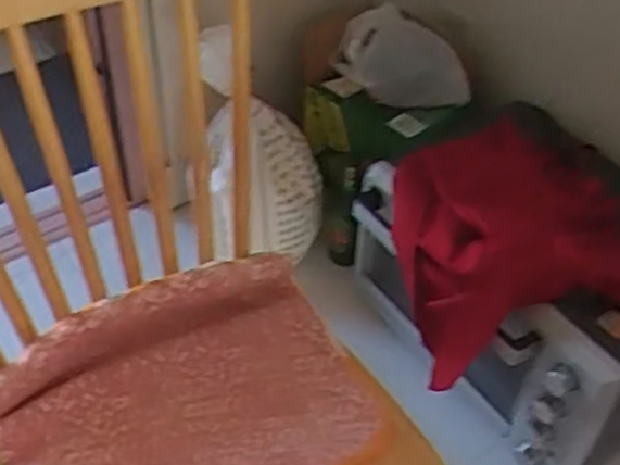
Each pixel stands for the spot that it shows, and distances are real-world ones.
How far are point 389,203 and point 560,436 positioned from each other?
0.433 metres

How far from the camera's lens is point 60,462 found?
32.24 inches

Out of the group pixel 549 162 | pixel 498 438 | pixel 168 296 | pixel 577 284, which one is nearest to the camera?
pixel 168 296

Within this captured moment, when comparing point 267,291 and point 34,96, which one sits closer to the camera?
point 34,96

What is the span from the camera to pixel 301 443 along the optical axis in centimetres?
85.5

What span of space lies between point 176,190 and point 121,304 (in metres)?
0.761

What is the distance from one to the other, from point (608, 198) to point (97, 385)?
0.792m

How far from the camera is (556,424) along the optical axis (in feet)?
3.877

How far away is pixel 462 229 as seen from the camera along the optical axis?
1185mm

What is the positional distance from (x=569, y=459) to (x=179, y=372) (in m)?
0.625

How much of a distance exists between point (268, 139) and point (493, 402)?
59.0 cm

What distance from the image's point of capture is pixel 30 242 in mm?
858

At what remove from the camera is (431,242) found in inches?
46.89

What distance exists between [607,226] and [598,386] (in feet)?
0.888

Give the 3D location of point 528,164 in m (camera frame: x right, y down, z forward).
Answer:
(0.381, -0.119, 1.428)

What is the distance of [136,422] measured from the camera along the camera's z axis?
0.864 meters

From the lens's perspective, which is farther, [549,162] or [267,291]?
[549,162]

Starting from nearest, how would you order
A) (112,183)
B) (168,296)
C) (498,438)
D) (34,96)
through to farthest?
(34,96), (168,296), (112,183), (498,438)

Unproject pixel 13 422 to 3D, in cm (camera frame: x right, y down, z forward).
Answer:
(-31.0, 19.8, 83.2)

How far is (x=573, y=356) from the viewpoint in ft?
3.545

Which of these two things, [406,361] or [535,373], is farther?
[406,361]

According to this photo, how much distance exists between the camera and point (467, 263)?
1.142 metres

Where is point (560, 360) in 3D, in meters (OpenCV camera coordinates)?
(0.334, 0.170, 1.090)
